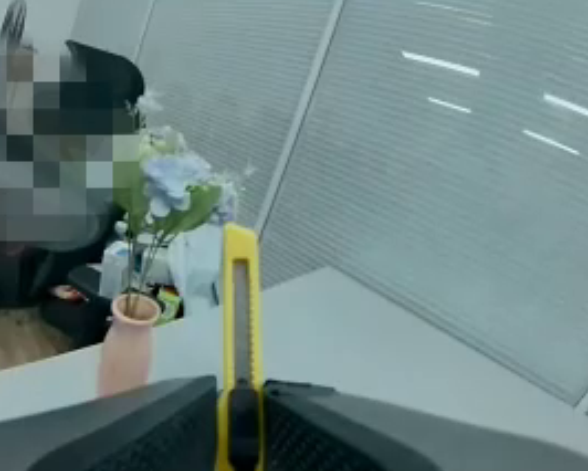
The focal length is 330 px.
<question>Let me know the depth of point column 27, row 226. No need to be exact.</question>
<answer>110 millimeters.</answer>
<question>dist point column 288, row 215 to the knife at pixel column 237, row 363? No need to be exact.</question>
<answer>1009 millimeters.</answer>
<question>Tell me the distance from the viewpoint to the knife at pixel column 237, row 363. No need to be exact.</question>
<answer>113 millimeters.</answer>
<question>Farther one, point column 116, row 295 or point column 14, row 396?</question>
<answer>Point column 116, row 295.</answer>
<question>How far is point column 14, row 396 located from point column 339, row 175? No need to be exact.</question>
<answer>942 millimeters.</answer>
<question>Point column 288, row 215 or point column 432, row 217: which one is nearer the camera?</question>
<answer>Point column 432, row 217.</answer>
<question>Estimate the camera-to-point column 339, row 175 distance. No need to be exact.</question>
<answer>1016 millimeters.</answer>
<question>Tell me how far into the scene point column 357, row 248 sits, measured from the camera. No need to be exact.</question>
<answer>1005 millimeters.</answer>
